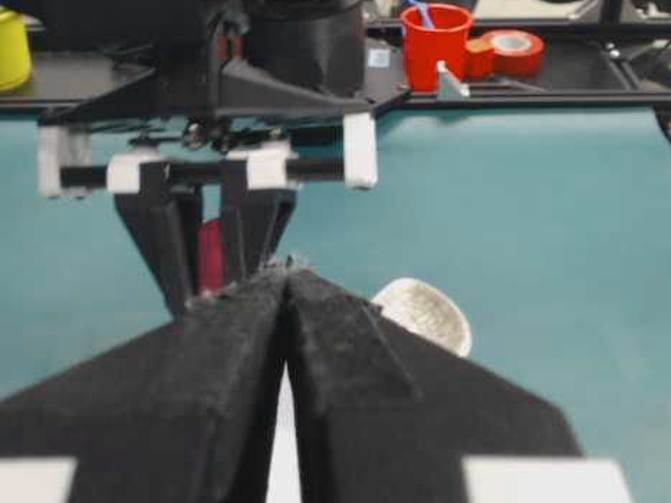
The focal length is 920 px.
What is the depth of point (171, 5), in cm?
32.1
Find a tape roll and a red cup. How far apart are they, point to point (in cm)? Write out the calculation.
Tape roll: at (517, 49), depth ≈ 82.6 cm
Red cup: at (428, 46), depth ≈ 78.6 cm
Difference in the image plane ≈ 8.7 cm
Depth difference = 82.6 − 78.6 = 4.0 cm
Straight-line distance = √(difference in the image plane² + depth difference²) = √(8.7² + 4.0²) = 9.6 cm
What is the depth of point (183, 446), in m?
0.06
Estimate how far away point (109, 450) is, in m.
0.06
